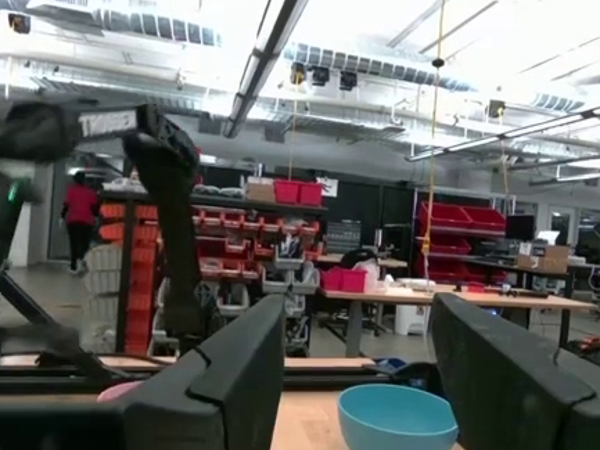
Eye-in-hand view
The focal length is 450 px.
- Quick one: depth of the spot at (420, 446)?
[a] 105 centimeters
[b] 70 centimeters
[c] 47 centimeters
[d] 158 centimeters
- [c] 47 centimeters
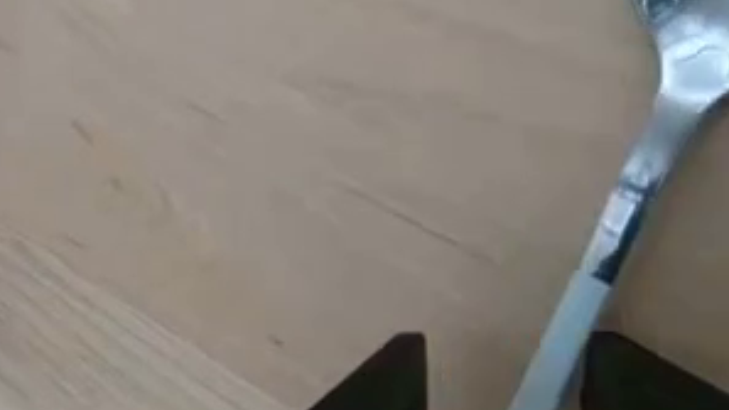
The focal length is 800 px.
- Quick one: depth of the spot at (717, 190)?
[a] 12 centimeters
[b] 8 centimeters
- [b] 8 centimeters
